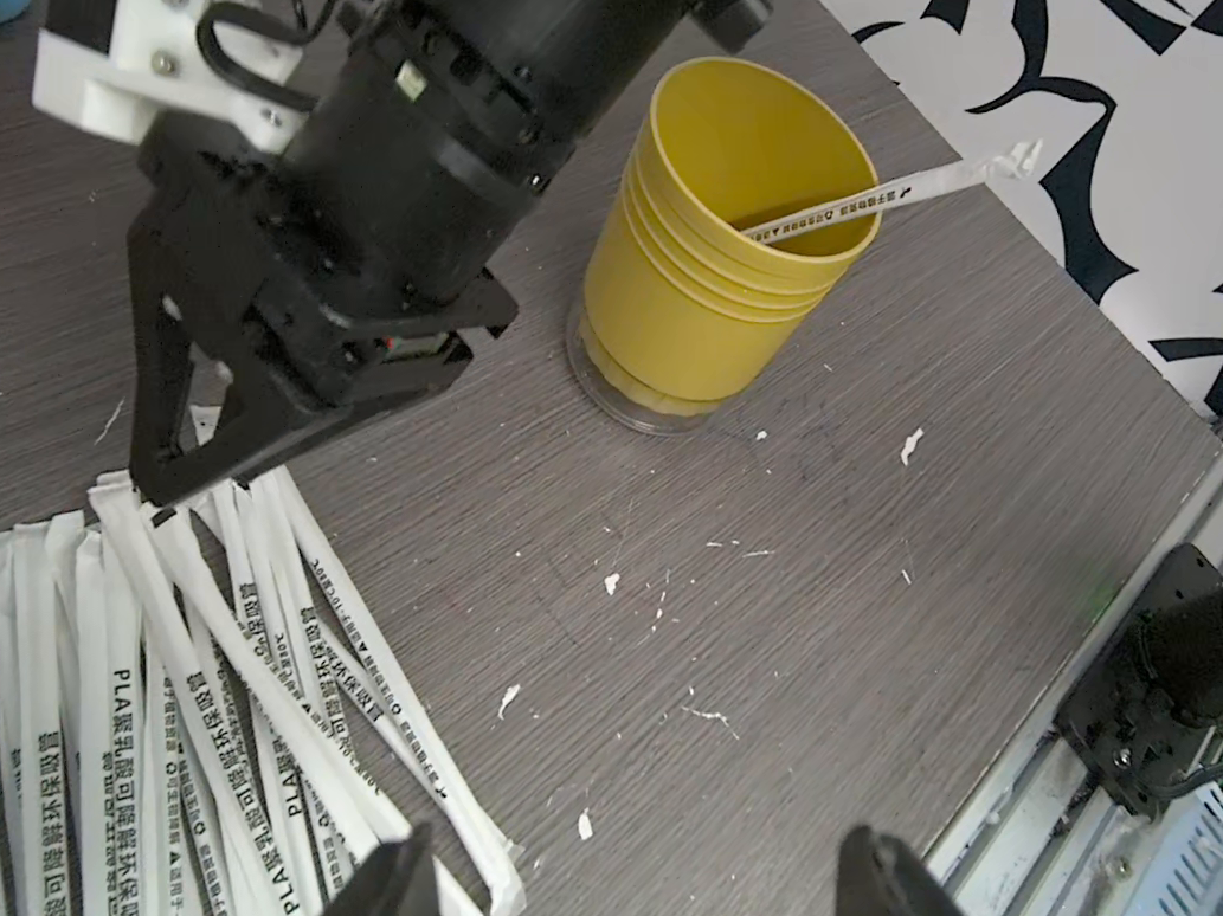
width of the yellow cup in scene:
107 millimeters.
